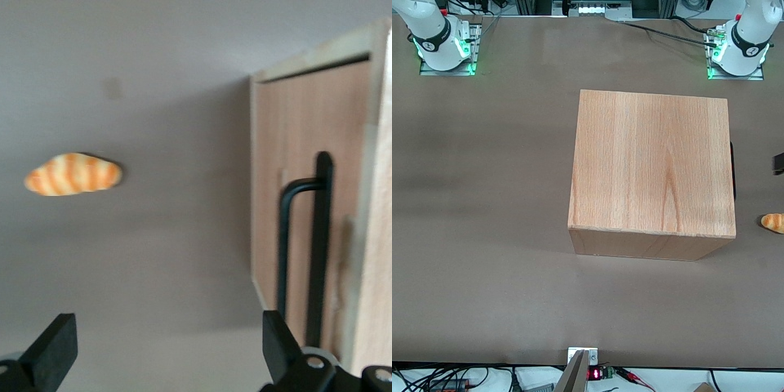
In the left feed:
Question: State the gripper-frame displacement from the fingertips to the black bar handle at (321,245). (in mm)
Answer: 114 millimetres right, 4 millimetres up, 84 millimetres forward

